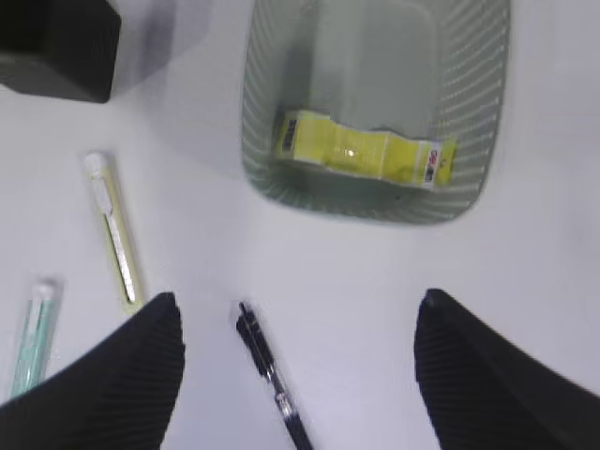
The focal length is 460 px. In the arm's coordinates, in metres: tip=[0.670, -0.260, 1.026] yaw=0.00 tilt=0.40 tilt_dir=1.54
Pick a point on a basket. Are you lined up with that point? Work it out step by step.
Basket: at (469, 112)
Going straight down, the gripper lands at: (287, 232)
Gap right in the picture ≈ 0.143 m
Gap up in the picture ≈ 0.093 m
Picture right, in the arm's axes = (cos(yaw), sin(yaw)) = (cos(0.00), sin(0.00)) = (1.000, 0.000)
Picture up, in the arm's axes = (-sin(yaw), cos(yaw)) = (0.000, 1.000)
Move = gap right × picture right + gap up × picture up = 0.143 × (1.000, 0.000) + 0.093 × (0.000, 1.000) = (0.143, 0.093) m
Target = tip + move = (0.670, -0.260) + (0.143, 0.093) = (0.813, -0.167) m
Distance to move = √(0.143² + 0.093²) = 0.171 m
Lined up (within 0.02 m)? 0.171 ≥ 0.02, so no
